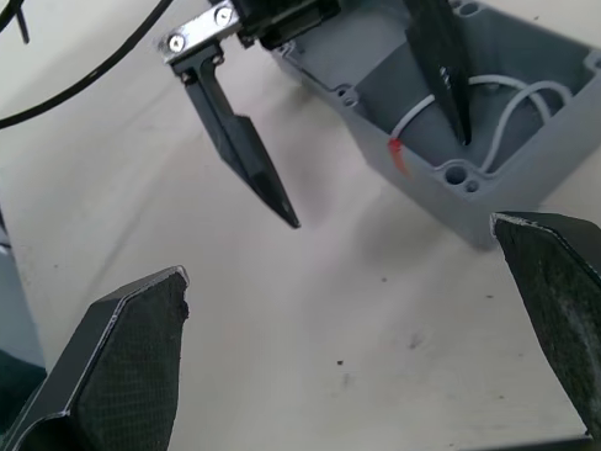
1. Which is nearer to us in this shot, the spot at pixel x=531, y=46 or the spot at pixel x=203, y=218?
That would be the spot at pixel x=531, y=46.
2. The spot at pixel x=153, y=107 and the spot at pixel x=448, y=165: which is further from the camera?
Looks like the spot at pixel x=153, y=107.
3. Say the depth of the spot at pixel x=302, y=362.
Depth: 197mm.
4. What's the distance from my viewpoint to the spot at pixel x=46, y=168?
About 315mm from the camera.
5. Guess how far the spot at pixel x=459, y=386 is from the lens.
Depth: 175mm.
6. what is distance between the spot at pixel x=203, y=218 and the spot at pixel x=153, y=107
I get 102mm.
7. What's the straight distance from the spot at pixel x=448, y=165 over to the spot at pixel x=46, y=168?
That's roughly 265mm.
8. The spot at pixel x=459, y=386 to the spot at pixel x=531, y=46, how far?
Around 134mm, point to point.
